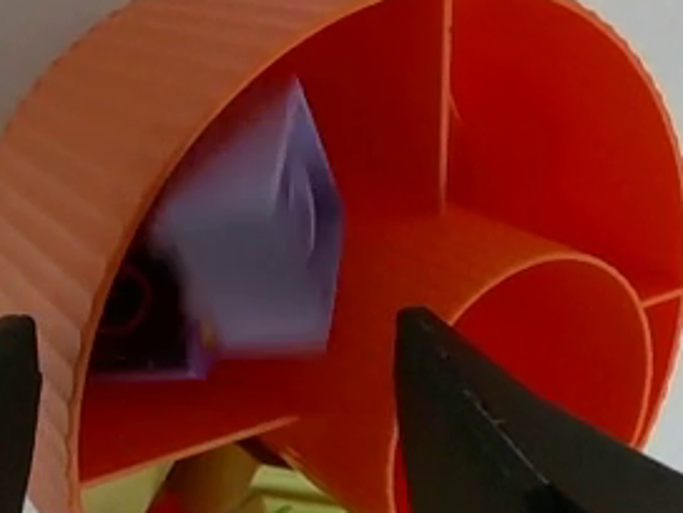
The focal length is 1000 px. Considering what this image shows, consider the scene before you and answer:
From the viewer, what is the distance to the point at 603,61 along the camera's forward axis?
0.204 m

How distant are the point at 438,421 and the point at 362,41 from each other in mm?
86

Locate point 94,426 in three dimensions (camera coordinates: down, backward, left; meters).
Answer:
(0.028, -0.163, 0.041)

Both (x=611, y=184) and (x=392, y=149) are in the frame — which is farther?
(x=611, y=184)

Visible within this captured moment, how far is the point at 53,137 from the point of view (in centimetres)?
17.9

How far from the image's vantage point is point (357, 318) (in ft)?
0.541

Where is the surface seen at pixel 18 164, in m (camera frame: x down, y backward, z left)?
(-0.018, -0.188, 0.063)

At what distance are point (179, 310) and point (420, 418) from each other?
0.060 m

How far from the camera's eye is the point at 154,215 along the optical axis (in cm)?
16.3

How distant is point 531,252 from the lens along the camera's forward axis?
16.4 centimetres

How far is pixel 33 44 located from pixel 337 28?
8.0 cm

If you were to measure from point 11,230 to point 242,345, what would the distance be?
0.051m

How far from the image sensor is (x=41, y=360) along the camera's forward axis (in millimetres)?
155

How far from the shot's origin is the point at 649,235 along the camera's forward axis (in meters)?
0.231

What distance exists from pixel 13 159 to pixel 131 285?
0.039 meters

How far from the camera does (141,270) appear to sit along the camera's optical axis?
0.177 metres

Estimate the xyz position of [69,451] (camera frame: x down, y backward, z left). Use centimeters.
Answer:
(2.9, -14.8, 4.1)

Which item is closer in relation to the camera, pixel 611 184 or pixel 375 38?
pixel 375 38

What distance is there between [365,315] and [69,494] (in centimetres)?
5.4

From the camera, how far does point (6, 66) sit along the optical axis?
21.9 centimetres
